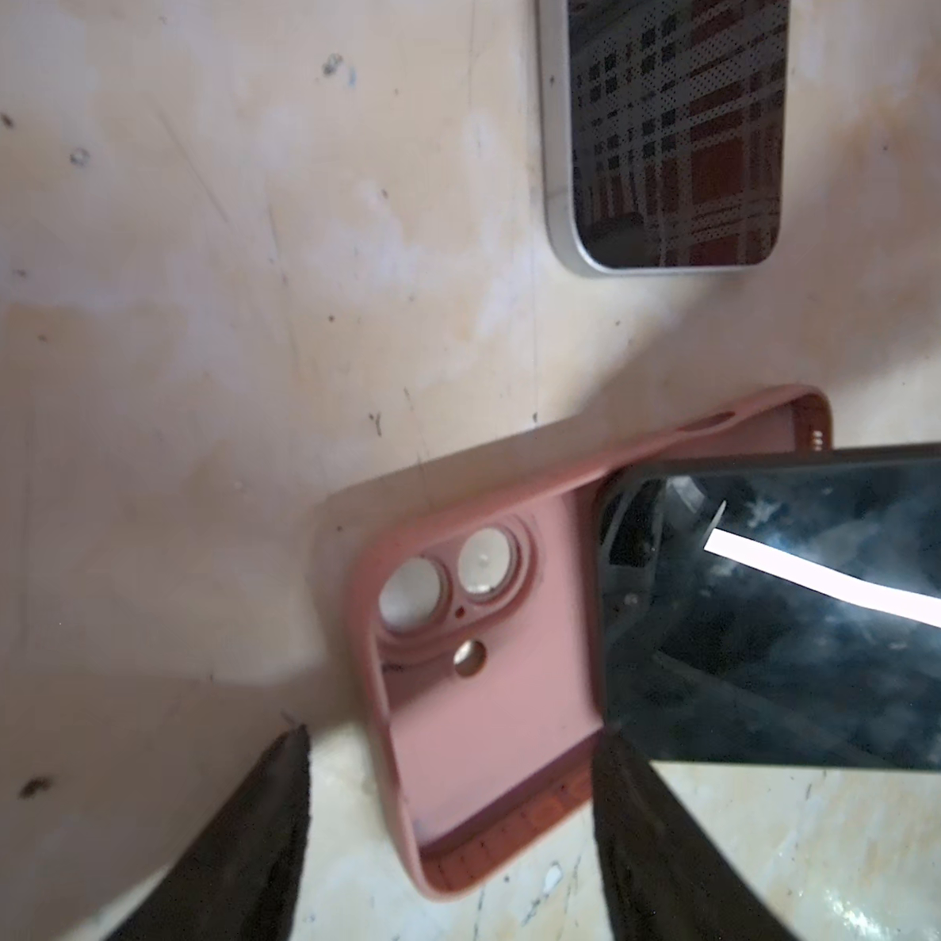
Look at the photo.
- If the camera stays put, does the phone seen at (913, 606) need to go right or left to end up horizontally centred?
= left
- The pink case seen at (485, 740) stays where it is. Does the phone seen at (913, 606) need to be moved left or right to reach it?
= left
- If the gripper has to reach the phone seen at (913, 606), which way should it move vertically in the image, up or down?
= up
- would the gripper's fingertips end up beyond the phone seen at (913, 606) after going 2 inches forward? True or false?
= true
